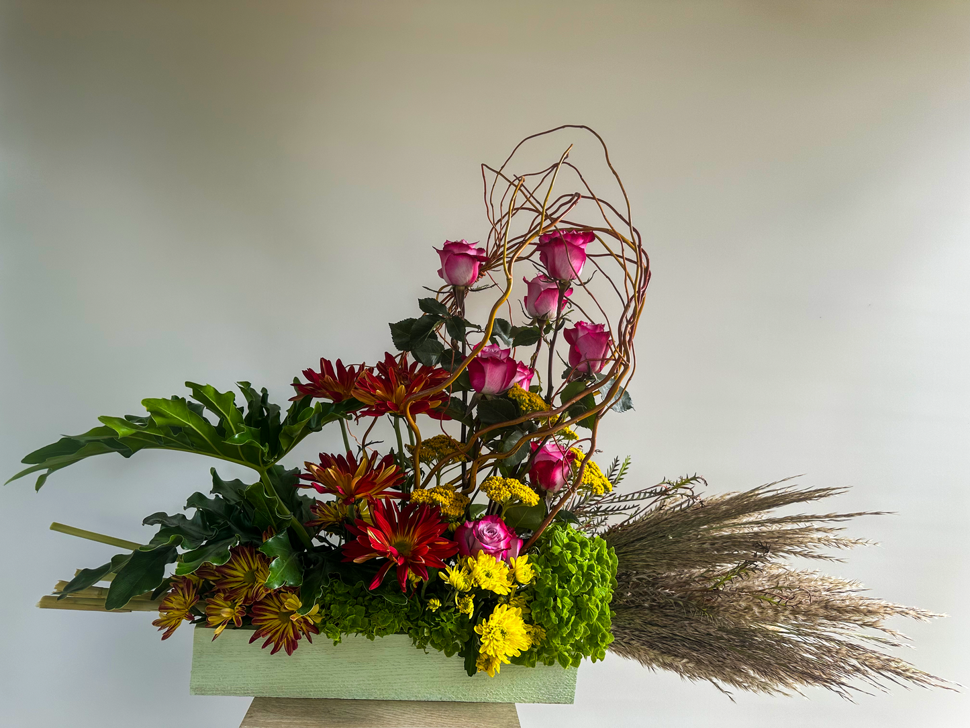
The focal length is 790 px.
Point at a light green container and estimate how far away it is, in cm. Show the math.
Location: (361, 671)
Endpoints: (192, 662), (573, 686)
Span in the image = √((573 - 192)² + (686 - 662)²) = 382 px
Actual span ≈ 40.0 cm
Distance from the camera = focal length · actual span / span in the image = 790 · 40.0 / 382 = 82.7 cm
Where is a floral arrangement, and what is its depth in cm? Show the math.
Location: (487, 486)
Endpoints: (32, 452), (928, 616)
Span in the image = √((928 - 32)² + (616 - 452)²) = 911 px
Actual span ≈ 96.5 cm
Distance from the camera = focal length · actual span / span in the image = 790 · 96.5 / 911 = 83.7 cm
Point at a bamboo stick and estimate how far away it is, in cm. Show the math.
Location: (94, 536)
Endpoints: (50, 525), (139, 547)
Span in the image = √((139 - 50)² + (547 - 525)²) = 92 px
Actual span ≈ 9.4 cm
Distance from the camera = focal length · actual span / span in the image = 790 · 9.4 / 92 = 80.7 cm
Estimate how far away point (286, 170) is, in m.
1.117
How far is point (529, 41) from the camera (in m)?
1.146
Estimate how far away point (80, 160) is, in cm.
108.9
